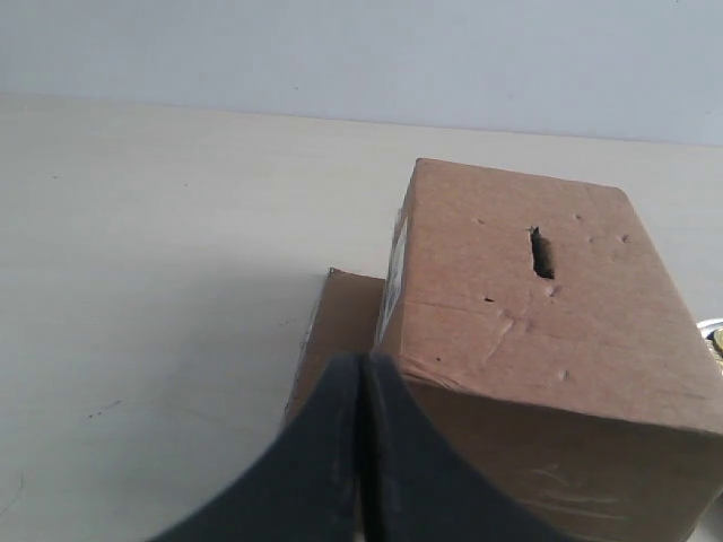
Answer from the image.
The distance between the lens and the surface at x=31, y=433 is 30 cm.
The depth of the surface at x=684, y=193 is 59 cm.
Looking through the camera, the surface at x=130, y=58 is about 61 cm away.
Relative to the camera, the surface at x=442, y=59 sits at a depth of 62 cm.
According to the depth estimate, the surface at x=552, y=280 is 27 cm from the camera.
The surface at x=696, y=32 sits 61 cm from the camera.
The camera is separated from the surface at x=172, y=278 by 40 cm.
